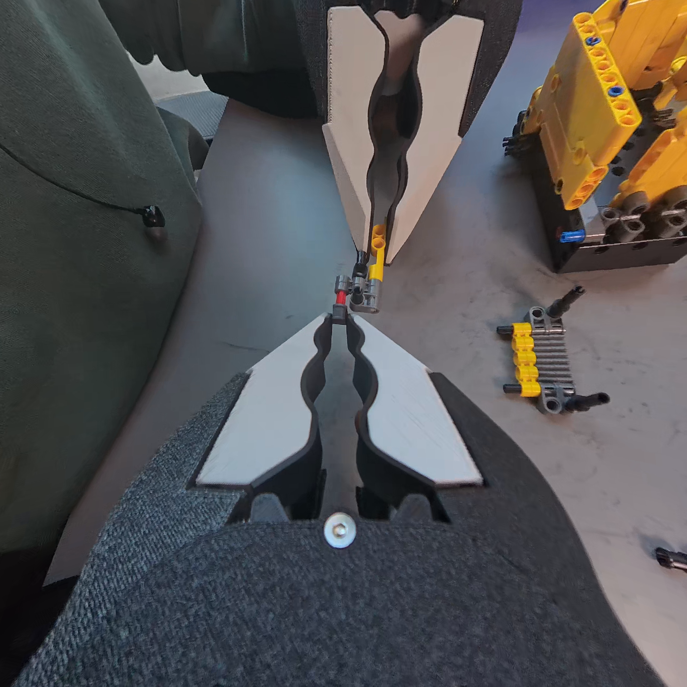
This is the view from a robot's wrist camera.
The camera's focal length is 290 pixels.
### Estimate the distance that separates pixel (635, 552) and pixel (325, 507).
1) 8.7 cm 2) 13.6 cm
2

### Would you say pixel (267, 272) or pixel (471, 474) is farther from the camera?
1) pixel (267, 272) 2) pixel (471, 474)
1

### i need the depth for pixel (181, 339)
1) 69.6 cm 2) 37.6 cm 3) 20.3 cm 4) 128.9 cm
3

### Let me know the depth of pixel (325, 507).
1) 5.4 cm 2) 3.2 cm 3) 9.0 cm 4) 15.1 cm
4

